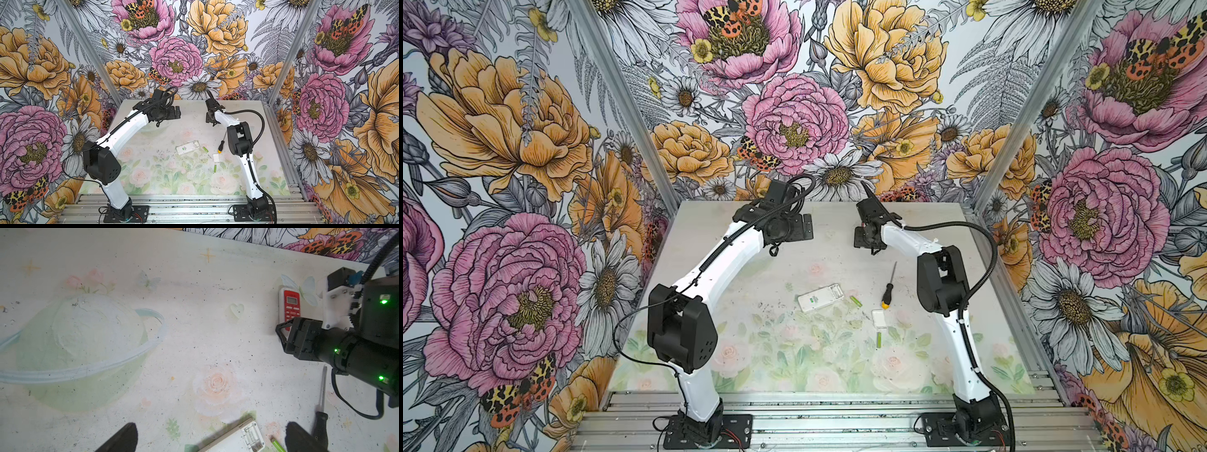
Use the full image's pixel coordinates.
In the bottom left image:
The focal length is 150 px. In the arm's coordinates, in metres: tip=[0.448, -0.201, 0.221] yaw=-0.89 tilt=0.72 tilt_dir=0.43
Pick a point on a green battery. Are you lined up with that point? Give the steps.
Green battery: at (279, 448)
Going straight down, the gripper lands at: (187, 399)
Error right in the image ≈ 0.183 m
Error up in the image ≈ -0.092 m
Image right, in the arm's axes = (cos(yaw), sin(yaw)) = (cos(-0.89), sin(-0.89)) = (0.629, -0.777)
Image up, in the arm's axes = (-sin(yaw), cos(yaw)) = (0.777, 0.629)
Move = error right × image right + error up × image up = 0.183 × (0.629, -0.777) + (-0.092) × (0.777, 0.629) = (0.044, -0.200) m
New position = tip + move = (0.448, -0.201) + (0.044, -0.200) = (0.492, -0.401) m
Distance to move = √(0.044² + (-0.200)²) = 0.205 m
Lined up (within 0.02 m)? 0.205 ≥ 0.02, so no
